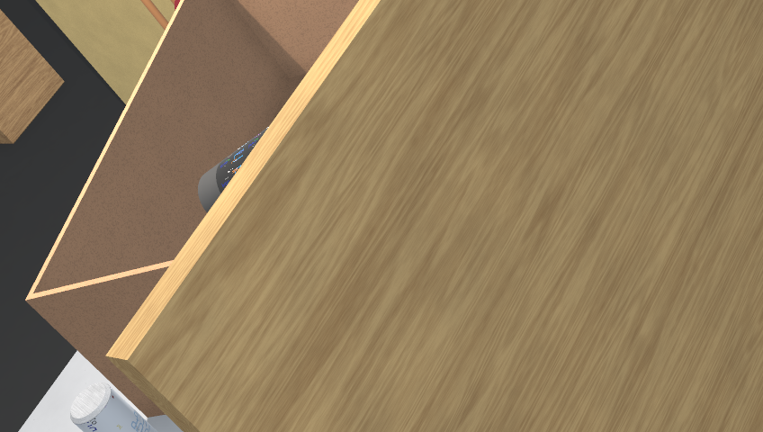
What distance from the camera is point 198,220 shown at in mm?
1742

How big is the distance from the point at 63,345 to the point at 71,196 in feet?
2.112

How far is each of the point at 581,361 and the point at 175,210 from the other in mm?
811

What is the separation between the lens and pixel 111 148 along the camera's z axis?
1631 millimetres

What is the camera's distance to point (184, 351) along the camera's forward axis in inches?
29.41

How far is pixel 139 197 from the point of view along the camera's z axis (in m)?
1.655

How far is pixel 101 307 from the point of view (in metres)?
1.455

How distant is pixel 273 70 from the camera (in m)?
1.949

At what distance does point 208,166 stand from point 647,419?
0.855 m

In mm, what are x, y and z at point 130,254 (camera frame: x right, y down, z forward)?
(-298, 45, 1622)

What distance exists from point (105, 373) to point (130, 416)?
0.366ft

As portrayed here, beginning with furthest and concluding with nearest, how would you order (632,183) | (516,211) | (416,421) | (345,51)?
(632,183) → (516,211) → (416,421) → (345,51)

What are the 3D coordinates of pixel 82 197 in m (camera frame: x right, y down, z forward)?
(-0.343, -0.021, 1.574)

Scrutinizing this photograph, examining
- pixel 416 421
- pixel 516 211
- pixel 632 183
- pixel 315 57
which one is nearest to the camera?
pixel 416 421

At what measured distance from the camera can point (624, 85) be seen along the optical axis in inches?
40.91

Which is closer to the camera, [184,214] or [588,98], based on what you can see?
[588,98]

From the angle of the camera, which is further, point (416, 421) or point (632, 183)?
point (632, 183)

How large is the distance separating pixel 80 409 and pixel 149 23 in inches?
68.14

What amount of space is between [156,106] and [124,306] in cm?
35.8

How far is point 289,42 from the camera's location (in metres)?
1.928

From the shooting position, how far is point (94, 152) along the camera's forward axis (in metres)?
3.965

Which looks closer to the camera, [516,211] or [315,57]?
[516,211]

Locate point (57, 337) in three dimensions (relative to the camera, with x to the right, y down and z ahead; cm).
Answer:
(-79.7, 29.8, 337.0)
